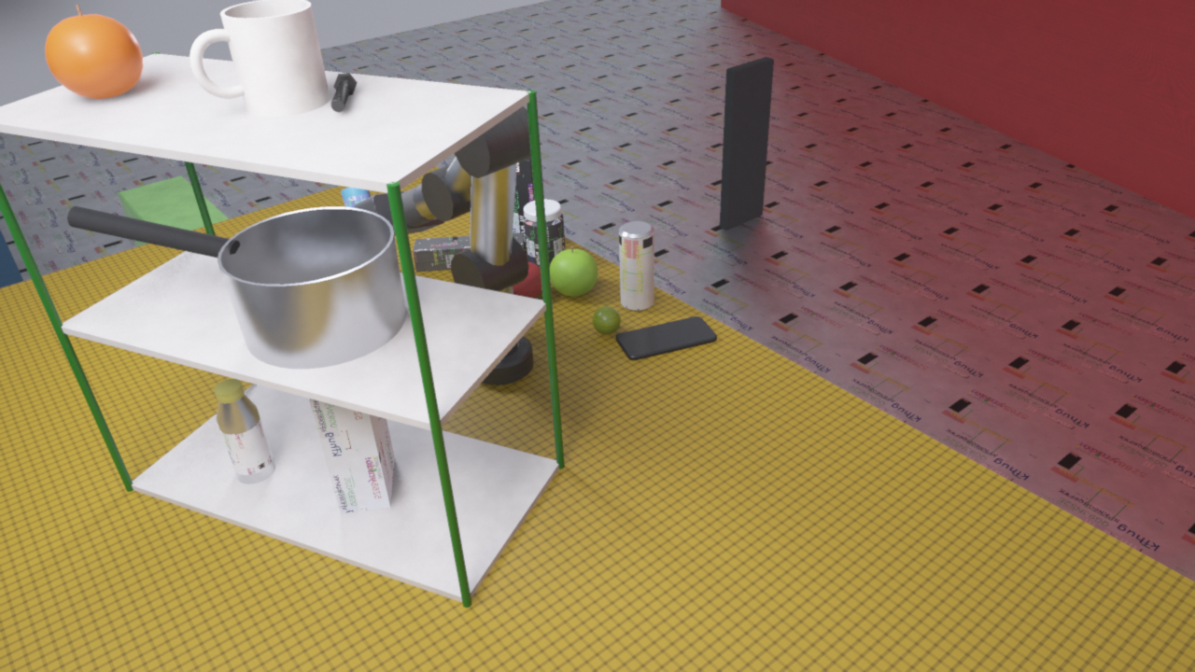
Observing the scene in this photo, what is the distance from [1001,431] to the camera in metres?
2.200

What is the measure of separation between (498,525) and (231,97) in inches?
20.42

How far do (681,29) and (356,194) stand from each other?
4699mm

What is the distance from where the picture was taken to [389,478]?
1.029 m

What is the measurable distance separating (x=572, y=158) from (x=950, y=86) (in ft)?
6.074

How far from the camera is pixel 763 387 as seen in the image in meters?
1.191

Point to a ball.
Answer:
(606, 320)

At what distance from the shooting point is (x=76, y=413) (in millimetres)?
1201

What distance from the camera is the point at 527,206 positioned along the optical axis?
1.456 metres

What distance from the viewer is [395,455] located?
42.92 inches

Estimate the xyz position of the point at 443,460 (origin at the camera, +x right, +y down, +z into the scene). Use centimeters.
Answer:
(-13.9, 11.3, 78.9)

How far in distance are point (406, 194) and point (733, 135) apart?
6.403 feet

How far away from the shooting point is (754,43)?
5273 mm

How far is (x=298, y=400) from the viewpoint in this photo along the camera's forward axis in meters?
1.192

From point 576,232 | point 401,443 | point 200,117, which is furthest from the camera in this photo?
point 576,232

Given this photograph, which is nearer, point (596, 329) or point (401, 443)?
point (401, 443)

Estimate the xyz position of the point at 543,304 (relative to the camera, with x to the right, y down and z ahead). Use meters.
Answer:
(-0.058, -0.034, 0.937)

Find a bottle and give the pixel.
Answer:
(243, 433)

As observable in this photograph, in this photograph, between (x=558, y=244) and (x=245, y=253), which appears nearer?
(x=245, y=253)
